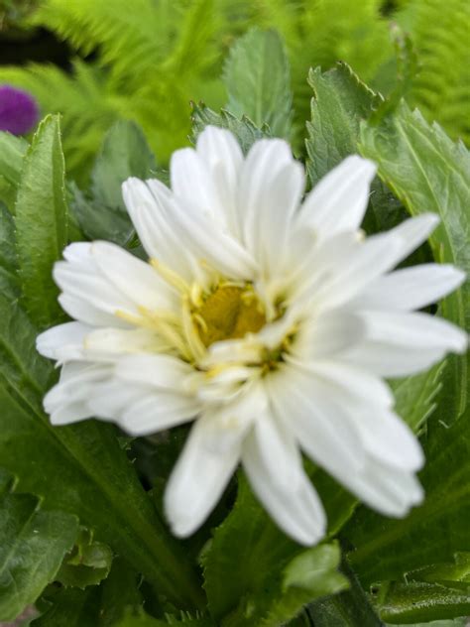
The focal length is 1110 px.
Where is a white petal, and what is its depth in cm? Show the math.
Position in the image: (269, 200)
Edge pixels: (265, 273), (273, 140)
Size in the image = √((273 − 265)² + (273 − 140)²) = 133 px
Actual size ≈ 2.7 cm
Distance = focal length × actual size / size in the image = 1110 × 2.7 / 133 = 22.5 cm
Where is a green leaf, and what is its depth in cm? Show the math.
Position in the image: (41, 221)
Edge pixels: (39, 324), (49, 116)
Size in the image = √((49 − 39)² + (324 − 116)²) = 208 px
Actual size ≈ 5.2 cm
Distance = focal length × actual size / size in the image = 1110 × 5.2 / 208 = 27.8 cm
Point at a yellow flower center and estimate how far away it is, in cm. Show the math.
Position in the image: (229, 313)
Edge pixels: (196, 325), (260, 303)
Size in the image = √((260 − 196)² + (325 − 303)²) = 68 px
Actual size ≈ 1.4 cm
Distance = focal length × actual size / size in the image = 1110 × 1.4 / 68 = 22.9 cm
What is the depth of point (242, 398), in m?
0.210
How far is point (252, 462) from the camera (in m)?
0.209
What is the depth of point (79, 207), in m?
0.350
